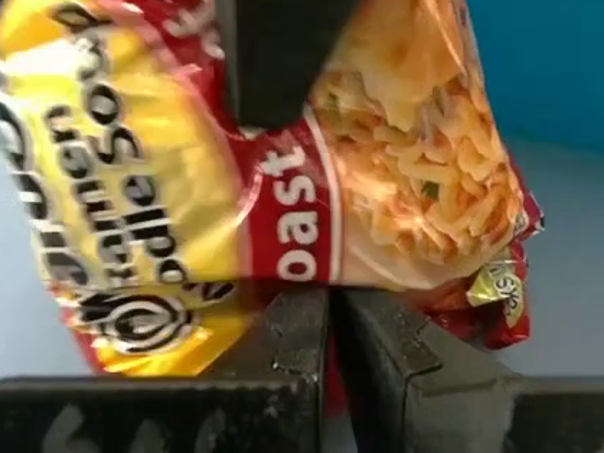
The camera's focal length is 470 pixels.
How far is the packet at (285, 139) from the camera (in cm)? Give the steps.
Real size ≈ 9.0 cm
Endpoints: (9, 164), (493, 121)
Apparent size = √((493 - 9)² + (164 - 121)²) = 486 px
Distance = focal length · real size / apparent size = 470 · 9.0 / 486 = 8.7 cm
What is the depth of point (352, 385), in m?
0.084
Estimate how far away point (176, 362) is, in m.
0.089
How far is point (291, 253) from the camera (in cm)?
8.4
